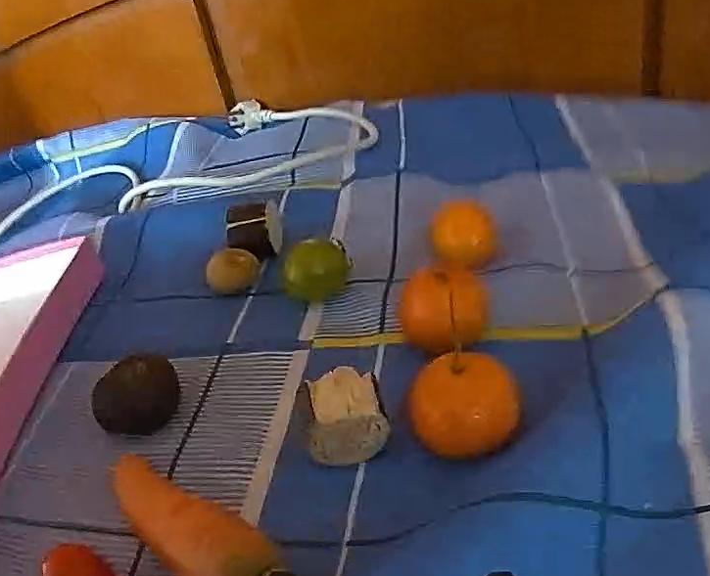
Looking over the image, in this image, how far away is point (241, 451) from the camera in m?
0.231

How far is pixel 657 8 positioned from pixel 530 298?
35.9cm

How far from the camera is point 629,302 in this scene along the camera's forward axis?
26.6cm

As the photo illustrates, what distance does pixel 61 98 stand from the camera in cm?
55.3

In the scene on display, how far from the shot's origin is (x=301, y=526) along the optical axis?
0.196 meters

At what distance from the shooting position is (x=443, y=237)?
30.7 cm

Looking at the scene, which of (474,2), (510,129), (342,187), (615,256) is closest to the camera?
(615,256)

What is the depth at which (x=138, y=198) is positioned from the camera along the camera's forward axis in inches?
16.81

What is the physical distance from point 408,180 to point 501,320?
14.6cm

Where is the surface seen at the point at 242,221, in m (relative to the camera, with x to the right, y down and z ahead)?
(-0.063, -0.039, 0.338)

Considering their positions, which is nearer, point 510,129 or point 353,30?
point 510,129

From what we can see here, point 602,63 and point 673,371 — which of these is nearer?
point 673,371

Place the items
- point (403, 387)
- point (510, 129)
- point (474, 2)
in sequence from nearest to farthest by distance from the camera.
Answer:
point (403, 387) < point (510, 129) < point (474, 2)

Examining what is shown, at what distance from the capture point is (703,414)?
198mm

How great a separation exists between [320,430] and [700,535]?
0.135m

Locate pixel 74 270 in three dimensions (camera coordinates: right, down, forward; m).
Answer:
(-0.167, -0.017, 0.336)

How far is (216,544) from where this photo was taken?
0.168m

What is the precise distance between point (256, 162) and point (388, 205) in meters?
0.127

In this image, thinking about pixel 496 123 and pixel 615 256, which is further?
pixel 496 123

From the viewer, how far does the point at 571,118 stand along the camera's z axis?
17.45 inches

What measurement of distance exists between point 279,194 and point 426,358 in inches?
7.57

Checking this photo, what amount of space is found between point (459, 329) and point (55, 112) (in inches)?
20.48

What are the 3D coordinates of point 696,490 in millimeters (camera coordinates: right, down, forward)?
(117, 64, 173)
